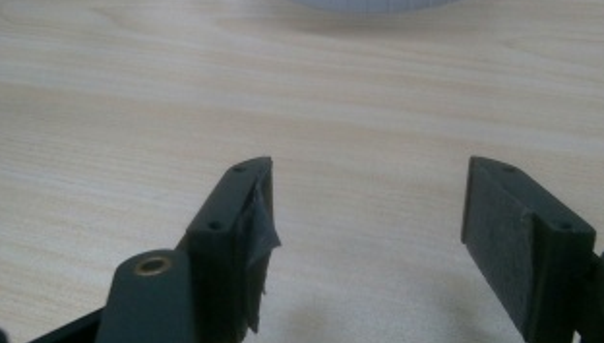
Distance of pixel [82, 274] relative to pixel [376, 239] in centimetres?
Roughly 9.9 cm.
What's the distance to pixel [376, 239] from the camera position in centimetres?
Roughly 13.5 cm.
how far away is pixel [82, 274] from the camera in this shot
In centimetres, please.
Roughly 14.7 cm.
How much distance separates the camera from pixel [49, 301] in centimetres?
Roughly 14.3 cm.
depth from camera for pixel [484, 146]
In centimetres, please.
Roughly 15.4 cm.
